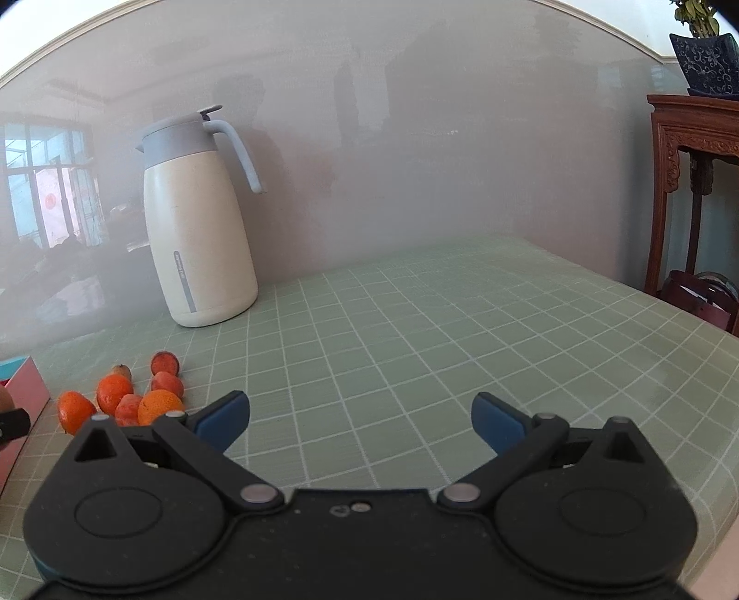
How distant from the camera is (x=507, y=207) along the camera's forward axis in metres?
0.587

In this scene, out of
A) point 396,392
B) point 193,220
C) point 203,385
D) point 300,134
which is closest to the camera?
point 396,392

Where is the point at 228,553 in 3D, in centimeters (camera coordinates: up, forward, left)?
(-3.7, 4.1, 2.0)

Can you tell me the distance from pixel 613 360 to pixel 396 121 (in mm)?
459

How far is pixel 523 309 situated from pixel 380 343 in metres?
0.156

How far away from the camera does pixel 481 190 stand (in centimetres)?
56.3

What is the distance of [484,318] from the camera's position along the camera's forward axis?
331 millimetres

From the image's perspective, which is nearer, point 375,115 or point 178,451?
point 178,451

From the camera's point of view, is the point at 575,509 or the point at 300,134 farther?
the point at 300,134

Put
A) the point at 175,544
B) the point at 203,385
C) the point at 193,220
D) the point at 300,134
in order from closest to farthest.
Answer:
1. the point at 175,544
2. the point at 203,385
3. the point at 193,220
4. the point at 300,134

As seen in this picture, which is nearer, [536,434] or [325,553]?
[325,553]

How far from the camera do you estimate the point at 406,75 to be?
0.459 meters

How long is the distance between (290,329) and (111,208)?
14.76 inches

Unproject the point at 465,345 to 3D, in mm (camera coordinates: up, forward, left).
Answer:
(-27, 293, -92)

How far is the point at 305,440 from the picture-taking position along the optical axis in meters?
0.217

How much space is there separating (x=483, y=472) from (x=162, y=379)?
0.891 ft

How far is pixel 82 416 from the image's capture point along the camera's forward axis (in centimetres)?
21.3

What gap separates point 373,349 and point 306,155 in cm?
33.0

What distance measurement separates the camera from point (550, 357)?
251mm

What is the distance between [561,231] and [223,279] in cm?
66.3

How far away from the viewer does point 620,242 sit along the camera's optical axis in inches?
27.64

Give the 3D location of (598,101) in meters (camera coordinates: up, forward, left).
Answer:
(0.502, 0.547, -0.559)

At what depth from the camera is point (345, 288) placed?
44.8 centimetres
